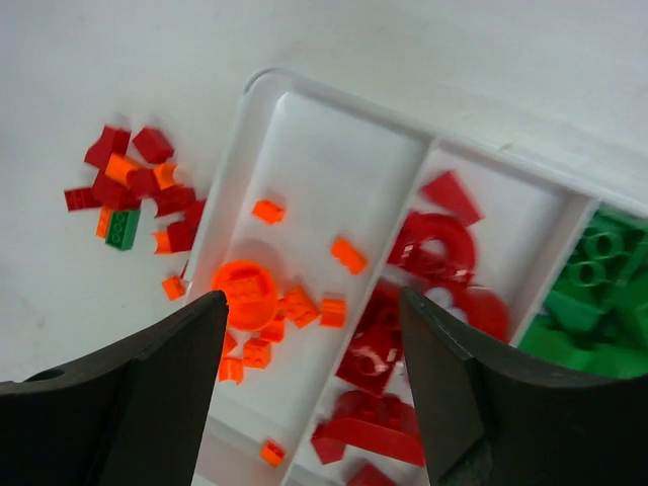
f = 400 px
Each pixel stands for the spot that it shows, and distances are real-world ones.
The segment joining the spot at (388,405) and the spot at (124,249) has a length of 214 mm.
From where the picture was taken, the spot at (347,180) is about 247 mm away.
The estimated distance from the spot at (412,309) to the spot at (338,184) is 139 mm.
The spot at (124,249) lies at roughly 291 mm from the camera.
